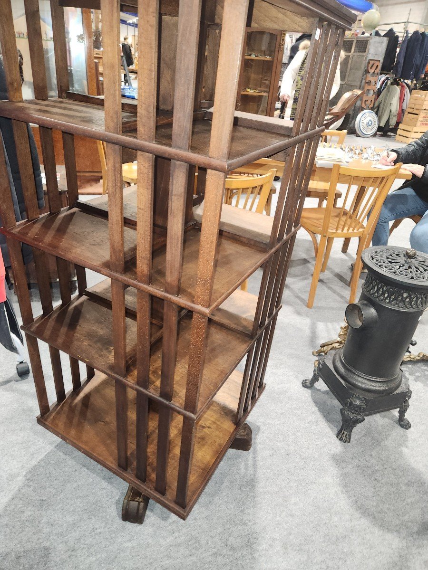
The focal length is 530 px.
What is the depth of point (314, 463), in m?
2.068
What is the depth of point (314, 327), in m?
2.793
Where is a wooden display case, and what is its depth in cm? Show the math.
Location: (260, 71)
Edge pixels: (254, 113), (266, 29)
Span in pixels = √((266 - 254)² + (113 - 29)²) = 85 px
Actual span ≈ 74.6 cm
Distance from the camera = focal length × actual span / span in pixels = 530 × 74.6 / 85 = 465.2 cm
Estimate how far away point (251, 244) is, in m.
1.653
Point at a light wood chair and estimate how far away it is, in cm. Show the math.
Location: (347, 217)
Edge pixels: (308, 306), (372, 168)
Span in pixels = √((372 - 308)² + (306 - 168)²) = 152 px
Actual span ≈ 82.2 cm
Distance from the camera = focal length × actual span / span in pixels = 530 × 82.2 / 152 = 286.6 cm
